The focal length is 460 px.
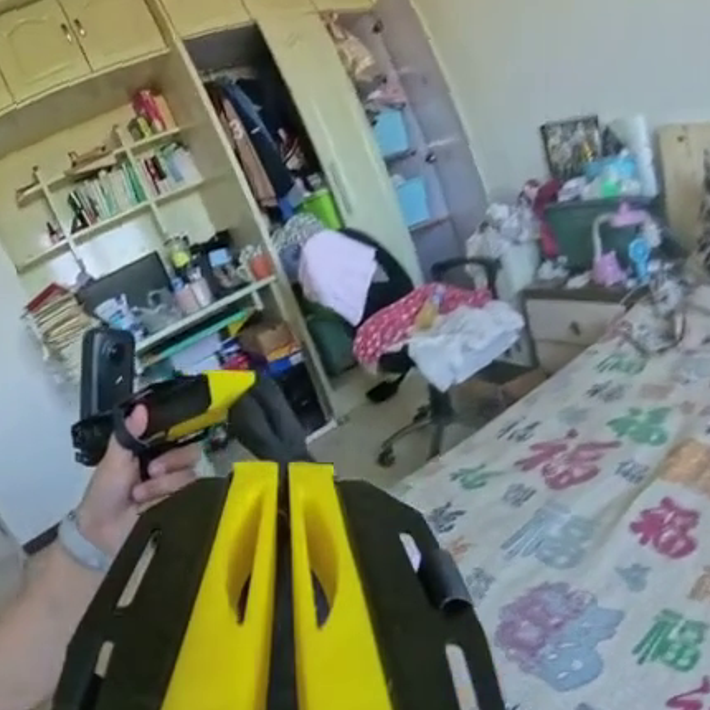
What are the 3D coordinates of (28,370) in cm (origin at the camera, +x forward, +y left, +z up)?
(260.8, 212.7, 0.3)

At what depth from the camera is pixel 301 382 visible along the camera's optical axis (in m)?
2.90

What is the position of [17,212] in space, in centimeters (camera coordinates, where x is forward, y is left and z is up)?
(254.9, 213.4, 108.1)

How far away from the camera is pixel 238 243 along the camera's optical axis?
296.7cm

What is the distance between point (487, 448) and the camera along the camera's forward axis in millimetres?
1224

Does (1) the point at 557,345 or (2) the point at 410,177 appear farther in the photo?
(2) the point at 410,177

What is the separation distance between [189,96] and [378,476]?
2.49 metres

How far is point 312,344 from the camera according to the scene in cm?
286.6

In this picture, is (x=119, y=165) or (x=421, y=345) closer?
(x=421, y=345)

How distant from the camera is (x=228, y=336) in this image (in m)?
3.00

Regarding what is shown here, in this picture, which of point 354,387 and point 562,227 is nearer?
point 562,227

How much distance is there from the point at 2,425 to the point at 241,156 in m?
2.33

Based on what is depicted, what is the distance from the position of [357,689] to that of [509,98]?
322.5cm

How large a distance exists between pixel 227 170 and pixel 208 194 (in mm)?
362

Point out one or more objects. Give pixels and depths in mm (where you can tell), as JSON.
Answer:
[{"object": "black patterned short sleeve", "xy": [268, 426]}, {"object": "chair", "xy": [388, 279], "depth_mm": 2319}]

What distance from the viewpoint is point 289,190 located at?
2.91m

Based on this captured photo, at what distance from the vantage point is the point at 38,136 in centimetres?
252.3

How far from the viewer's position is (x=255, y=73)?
2.93m
